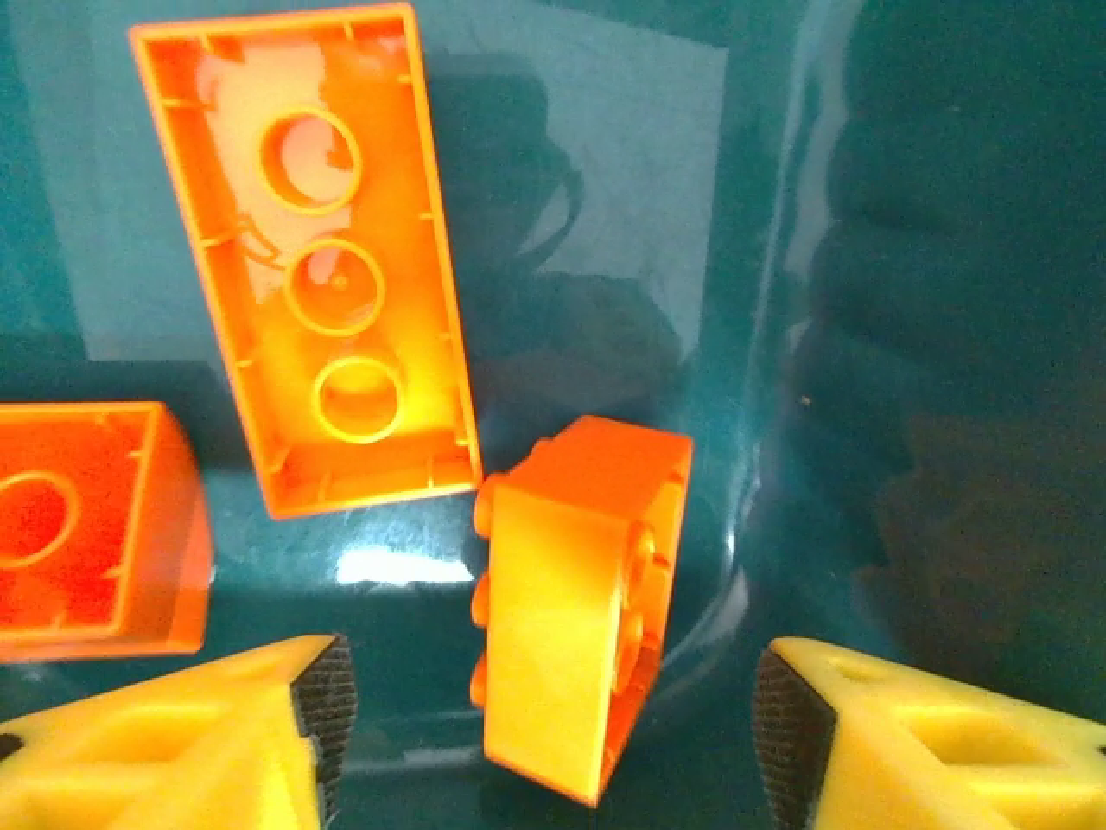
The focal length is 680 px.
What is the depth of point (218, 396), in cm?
10.5
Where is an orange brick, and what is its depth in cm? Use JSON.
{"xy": [581, 523], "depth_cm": 8.7}
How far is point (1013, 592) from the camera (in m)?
0.08
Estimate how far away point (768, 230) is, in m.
0.11
